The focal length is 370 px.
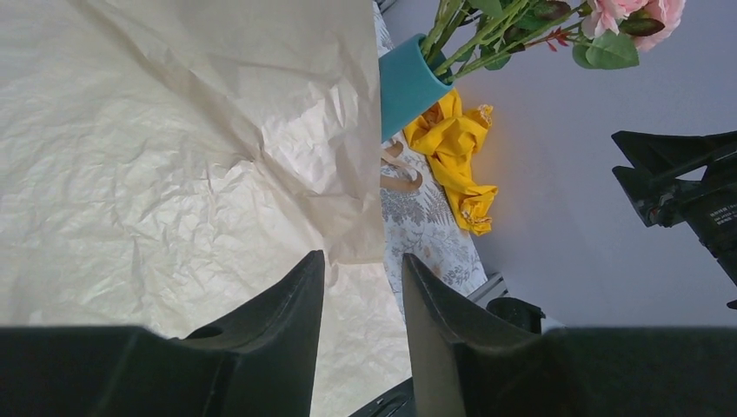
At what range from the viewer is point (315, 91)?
0.413m

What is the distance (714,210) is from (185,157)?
538 millimetres

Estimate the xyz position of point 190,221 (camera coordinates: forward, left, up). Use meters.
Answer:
(0.360, 0.174, -0.008)

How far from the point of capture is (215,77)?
38.8cm

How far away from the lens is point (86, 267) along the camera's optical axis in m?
0.286

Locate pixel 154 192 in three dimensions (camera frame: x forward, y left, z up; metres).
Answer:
(0.343, 0.200, 0.019)

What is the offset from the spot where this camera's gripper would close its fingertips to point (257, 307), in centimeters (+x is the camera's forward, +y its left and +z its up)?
(-6.0, 2.5, -0.4)

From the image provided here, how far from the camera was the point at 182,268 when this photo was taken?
0.340m

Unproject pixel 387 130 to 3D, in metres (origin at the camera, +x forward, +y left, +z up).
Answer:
(0.450, -0.020, 0.098)

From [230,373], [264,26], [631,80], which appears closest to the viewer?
[230,373]

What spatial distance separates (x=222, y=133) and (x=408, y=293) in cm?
35.6

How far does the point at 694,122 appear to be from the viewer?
2.119ft

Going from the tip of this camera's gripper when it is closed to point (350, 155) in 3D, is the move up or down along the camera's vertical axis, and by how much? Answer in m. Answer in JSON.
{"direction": "up", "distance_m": 0.083}

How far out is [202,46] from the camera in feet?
1.305

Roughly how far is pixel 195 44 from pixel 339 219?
0.247 metres

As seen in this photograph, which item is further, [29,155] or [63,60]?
[63,60]

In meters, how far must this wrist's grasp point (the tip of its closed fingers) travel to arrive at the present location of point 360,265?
0.348

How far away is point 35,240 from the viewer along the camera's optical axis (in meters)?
0.270

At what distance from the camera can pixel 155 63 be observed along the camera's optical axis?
38.4 centimetres

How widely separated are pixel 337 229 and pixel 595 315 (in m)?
0.634

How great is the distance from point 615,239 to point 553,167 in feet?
0.614

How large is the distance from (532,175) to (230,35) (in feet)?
2.149

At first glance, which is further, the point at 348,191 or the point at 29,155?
the point at 348,191

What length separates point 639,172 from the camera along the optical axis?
39.5 centimetres

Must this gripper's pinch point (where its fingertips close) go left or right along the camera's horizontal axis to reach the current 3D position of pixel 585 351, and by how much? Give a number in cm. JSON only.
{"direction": "right", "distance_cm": 2.1}

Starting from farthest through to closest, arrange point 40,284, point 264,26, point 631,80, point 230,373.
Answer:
1. point 631,80
2. point 264,26
3. point 40,284
4. point 230,373

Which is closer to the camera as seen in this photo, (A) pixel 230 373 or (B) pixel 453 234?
(A) pixel 230 373
